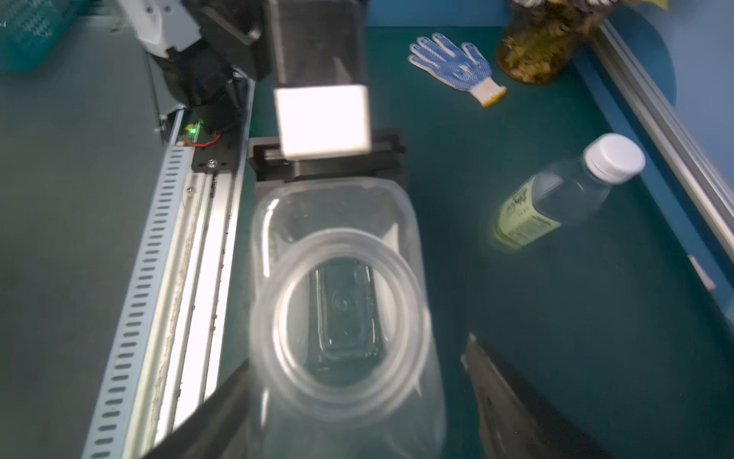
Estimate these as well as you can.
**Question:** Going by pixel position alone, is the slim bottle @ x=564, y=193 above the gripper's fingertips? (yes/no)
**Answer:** yes

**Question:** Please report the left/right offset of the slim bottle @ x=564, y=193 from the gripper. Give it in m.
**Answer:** right by 0.204m

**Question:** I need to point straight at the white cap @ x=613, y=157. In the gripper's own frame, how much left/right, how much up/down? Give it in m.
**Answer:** right by 0.218m, up by 0.027m

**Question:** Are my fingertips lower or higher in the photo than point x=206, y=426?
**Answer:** higher

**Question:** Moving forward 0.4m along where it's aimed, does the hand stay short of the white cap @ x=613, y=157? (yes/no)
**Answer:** no

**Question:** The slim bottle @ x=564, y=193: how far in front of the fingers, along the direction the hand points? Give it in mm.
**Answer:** 196mm

